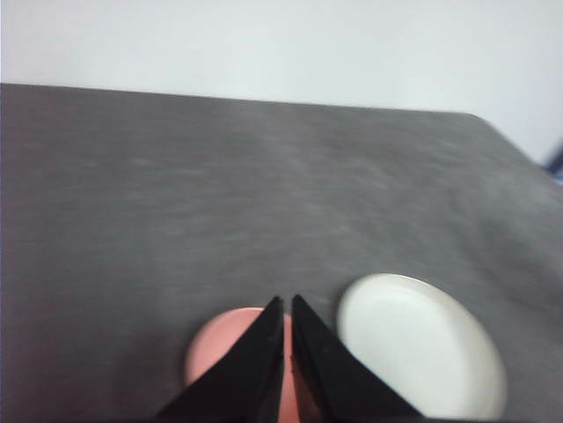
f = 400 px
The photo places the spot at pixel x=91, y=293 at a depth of 41 centimeters.
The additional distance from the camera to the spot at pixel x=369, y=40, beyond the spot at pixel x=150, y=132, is 18 centimeters.
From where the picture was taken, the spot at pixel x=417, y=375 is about 45 centimeters away.
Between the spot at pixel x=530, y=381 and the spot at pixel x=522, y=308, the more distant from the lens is the spot at pixel x=522, y=308.
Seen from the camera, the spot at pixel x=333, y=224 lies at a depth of 61 centimeters.
